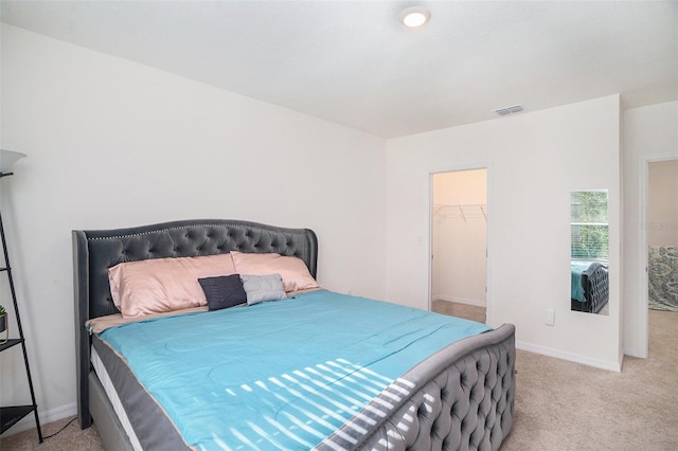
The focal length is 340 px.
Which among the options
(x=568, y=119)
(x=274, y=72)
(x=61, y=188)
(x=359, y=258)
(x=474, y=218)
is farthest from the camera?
(x=474, y=218)

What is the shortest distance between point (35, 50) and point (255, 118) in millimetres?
1607

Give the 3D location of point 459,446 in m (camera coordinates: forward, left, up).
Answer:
(1.47, -0.53, -0.97)

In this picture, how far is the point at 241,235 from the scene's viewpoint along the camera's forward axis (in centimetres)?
307

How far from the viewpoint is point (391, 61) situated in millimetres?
2457

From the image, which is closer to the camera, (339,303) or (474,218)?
(339,303)

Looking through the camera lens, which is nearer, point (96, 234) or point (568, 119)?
point (96, 234)

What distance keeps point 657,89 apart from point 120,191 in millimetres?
4455

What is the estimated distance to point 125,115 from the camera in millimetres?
2496

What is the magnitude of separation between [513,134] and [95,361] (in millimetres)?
4155

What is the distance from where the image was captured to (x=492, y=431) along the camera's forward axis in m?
1.81

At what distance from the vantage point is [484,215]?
17.1 ft

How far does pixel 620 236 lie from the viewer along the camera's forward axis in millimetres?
3096

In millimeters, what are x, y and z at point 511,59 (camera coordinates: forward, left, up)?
(2406, -1233, 1187)

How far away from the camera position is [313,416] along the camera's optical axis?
3.43 ft

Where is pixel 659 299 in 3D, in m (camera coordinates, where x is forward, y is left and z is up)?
(5.15, -4.91, -1.13)

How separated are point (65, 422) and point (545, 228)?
4284mm

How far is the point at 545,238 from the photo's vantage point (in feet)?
11.3

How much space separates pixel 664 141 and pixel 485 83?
196cm

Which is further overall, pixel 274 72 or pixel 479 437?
pixel 274 72

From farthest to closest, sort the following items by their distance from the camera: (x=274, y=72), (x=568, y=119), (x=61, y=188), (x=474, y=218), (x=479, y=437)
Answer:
(x=474, y=218) > (x=568, y=119) > (x=274, y=72) > (x=61, y=188) > (x=479, y=437)

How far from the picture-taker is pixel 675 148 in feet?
10.3

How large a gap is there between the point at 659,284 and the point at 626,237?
2.83m
